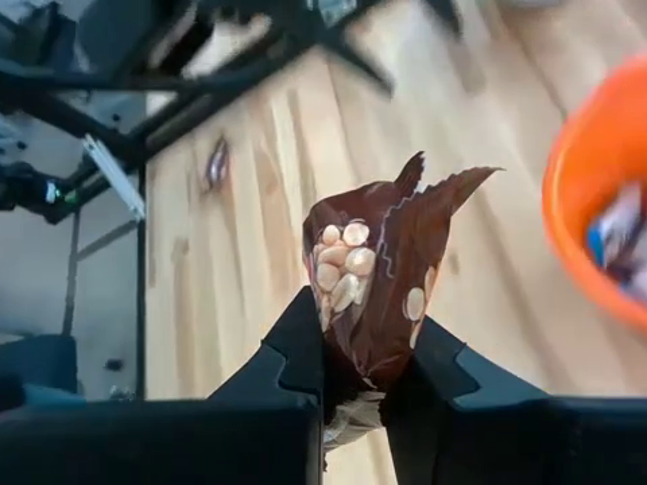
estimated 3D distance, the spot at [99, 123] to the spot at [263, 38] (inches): 11.5
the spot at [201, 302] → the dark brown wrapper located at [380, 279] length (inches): 21.8
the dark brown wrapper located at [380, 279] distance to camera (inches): 2.9
